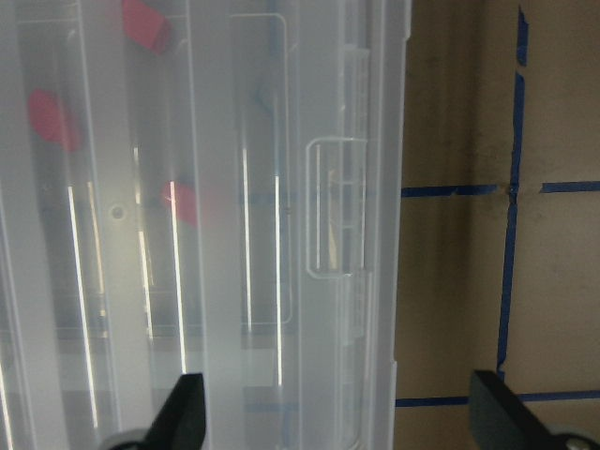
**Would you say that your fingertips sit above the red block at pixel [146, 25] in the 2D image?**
No.

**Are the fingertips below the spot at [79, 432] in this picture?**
No.

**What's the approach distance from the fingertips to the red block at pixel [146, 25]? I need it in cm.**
13.2 cm.

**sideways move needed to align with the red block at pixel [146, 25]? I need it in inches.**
My estimate is 4.4 in left.

